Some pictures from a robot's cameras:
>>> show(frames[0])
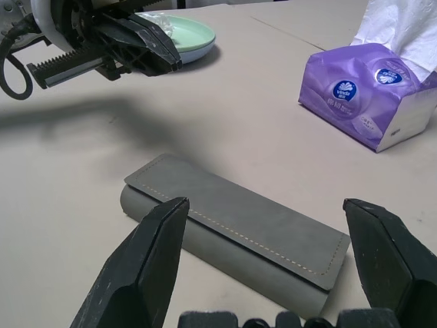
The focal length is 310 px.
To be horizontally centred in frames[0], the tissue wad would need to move left.
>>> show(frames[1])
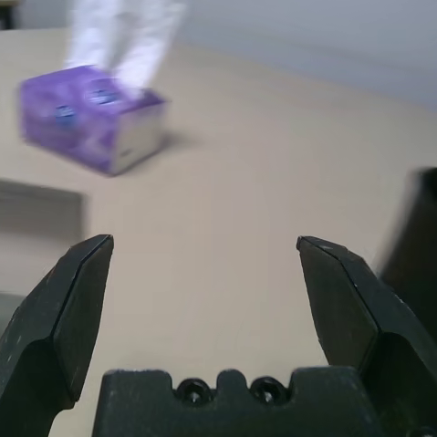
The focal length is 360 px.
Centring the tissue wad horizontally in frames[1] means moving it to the right.
